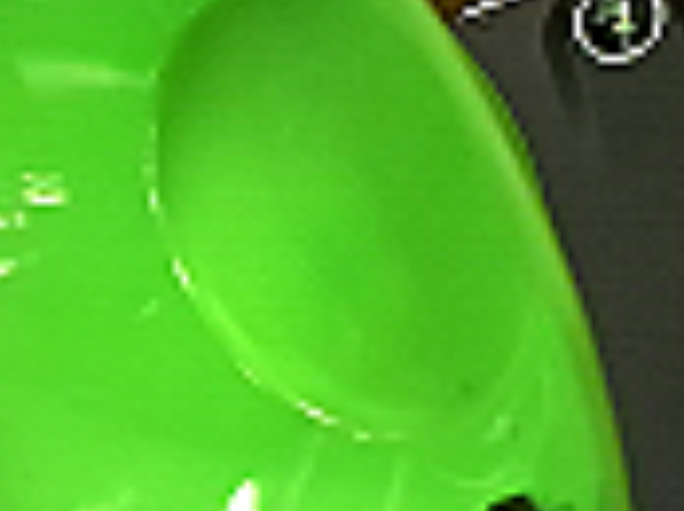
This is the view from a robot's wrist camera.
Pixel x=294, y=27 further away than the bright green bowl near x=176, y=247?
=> No
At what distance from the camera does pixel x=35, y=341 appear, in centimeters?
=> 19.2cm
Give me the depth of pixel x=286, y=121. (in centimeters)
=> 16.2cm
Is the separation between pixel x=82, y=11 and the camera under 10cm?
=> No
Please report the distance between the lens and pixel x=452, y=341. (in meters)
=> 0.154m
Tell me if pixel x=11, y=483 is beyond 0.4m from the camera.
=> No
